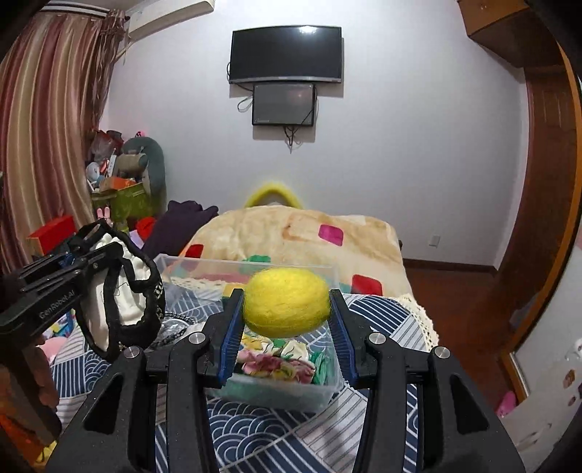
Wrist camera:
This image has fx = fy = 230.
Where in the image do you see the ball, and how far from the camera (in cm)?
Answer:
(x=287, y=307), 9.4 centimetres
